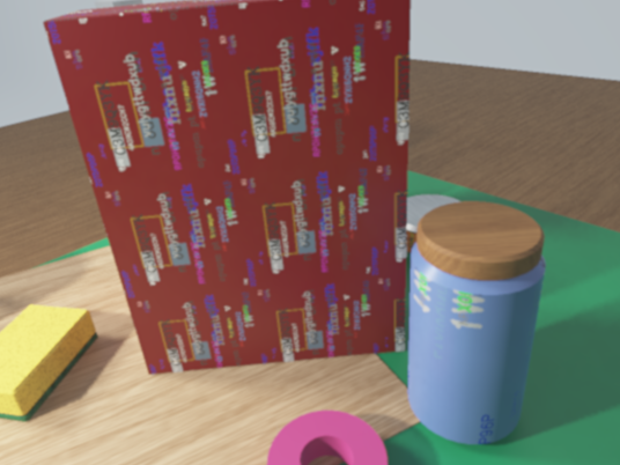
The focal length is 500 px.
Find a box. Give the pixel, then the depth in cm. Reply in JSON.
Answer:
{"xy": [249, 168], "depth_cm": 32.0}

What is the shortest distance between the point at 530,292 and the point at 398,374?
0.146 metres

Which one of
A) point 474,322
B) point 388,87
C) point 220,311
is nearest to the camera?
point 474,322

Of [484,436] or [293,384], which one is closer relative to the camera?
[484,436]

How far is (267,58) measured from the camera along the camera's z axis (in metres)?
0.287

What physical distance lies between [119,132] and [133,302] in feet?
0.423

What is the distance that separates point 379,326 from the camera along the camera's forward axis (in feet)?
1.284

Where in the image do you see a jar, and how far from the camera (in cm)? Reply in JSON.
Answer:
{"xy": [473, 318], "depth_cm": 27.5}

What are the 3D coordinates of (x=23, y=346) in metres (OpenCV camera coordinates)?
(-0.225, 0.089, 0.394)

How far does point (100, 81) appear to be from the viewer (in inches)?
11.32

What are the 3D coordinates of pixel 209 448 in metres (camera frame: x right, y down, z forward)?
(-0.067, 0.144, 0.340)

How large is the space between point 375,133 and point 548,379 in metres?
0.221

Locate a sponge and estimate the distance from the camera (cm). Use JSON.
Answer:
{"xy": [23, 363], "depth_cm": 37.7}

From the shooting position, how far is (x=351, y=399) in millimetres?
367

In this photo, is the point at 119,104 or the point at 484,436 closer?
the point at 119,104

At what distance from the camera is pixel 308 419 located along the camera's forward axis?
33.1 cm

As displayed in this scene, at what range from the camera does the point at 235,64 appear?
0.288 metres

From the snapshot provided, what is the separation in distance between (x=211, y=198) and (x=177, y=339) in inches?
4.87

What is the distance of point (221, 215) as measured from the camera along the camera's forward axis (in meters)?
0.336

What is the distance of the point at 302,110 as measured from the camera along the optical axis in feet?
0.997
